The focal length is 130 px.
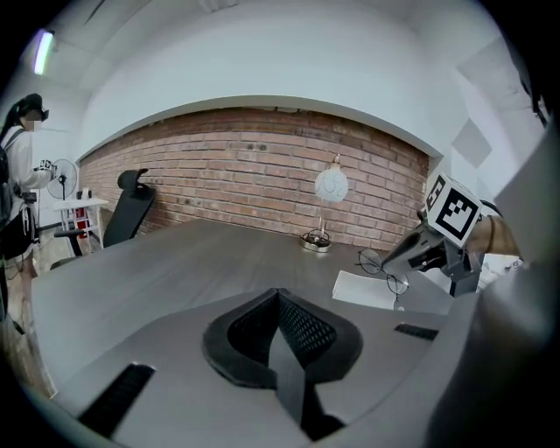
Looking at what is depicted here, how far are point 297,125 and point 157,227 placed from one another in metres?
1.193

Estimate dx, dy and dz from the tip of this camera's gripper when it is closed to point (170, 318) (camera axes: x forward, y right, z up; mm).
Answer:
(41, -179, -95)

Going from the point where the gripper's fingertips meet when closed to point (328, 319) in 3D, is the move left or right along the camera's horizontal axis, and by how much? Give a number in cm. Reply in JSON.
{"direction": "right", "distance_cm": 2.1}

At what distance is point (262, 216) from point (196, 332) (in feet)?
2.008

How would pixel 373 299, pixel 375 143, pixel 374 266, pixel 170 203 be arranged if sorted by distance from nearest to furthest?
pixel 373 299 < pixel 374 266 < pixel 375 143 < pixel 170 203

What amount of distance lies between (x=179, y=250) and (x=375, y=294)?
0.553 m

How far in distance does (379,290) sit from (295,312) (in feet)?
0.967

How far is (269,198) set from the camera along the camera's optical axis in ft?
2.281

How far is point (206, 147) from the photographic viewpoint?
671 millimetres

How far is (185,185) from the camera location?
73.6 centimetres

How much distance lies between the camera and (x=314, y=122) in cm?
58.0

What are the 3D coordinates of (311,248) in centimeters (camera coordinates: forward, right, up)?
(54.0, 14.7, -9.4)

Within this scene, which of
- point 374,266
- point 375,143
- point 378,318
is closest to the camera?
point 378,318

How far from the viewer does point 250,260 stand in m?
0.392

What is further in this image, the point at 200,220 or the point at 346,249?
the point at 200,220

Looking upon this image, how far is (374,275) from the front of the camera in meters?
0.389

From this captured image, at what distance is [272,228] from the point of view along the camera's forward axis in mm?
728

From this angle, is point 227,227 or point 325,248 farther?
point 227,227

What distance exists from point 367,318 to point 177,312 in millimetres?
357

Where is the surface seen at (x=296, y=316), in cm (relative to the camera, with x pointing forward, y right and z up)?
(8.0, 1.3, -6.2)

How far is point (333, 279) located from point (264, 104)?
82.3 cm

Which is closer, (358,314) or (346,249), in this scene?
(358,314)

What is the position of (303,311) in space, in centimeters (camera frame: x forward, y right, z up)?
(7.5, 1.7, -5.5)

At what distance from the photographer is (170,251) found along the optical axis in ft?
1.099

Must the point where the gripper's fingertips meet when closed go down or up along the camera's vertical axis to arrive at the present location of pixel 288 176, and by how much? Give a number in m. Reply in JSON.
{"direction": "up", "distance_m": 0.310}

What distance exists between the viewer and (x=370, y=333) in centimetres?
17.0

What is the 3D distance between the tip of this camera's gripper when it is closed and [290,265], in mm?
298
